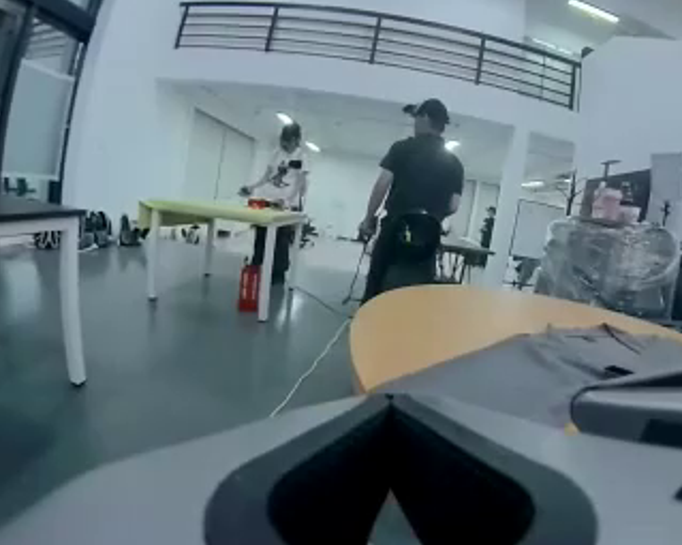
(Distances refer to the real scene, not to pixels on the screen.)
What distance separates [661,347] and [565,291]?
3.362ft

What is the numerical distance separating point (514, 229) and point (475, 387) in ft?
14.807

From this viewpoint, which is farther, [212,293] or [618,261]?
[212,293]

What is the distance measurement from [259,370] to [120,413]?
28.08 inches

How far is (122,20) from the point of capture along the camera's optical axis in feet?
9.876

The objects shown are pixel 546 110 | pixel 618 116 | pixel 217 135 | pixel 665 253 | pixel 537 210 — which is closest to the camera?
pixel 665 253

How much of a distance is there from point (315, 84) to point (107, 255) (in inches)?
129.68

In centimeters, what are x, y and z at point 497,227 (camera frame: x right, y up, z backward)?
(213.6, 59.3, -407.6)

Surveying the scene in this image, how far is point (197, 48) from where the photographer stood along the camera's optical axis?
3.965 meters

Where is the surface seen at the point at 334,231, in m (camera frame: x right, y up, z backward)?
(-0.169, 1.005, -8.002)

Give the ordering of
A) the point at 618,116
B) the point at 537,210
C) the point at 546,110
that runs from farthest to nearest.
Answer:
the point at 537,210, the point at 546,110, the point at 618,116

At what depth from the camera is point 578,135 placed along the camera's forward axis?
344.6cm

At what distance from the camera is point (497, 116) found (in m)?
3.671

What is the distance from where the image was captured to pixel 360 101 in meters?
4.087

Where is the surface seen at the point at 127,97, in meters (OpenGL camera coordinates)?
(-2.964, 2.264, -3.646)

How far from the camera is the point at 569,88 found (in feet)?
11.781

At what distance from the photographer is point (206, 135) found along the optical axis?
19.208ft

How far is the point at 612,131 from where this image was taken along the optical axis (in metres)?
2.743

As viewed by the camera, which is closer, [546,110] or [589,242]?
[589,242]

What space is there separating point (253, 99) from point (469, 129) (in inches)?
139.45

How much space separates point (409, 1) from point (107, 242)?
5.219m

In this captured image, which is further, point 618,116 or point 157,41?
point 157,41

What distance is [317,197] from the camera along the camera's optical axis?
7.889 m
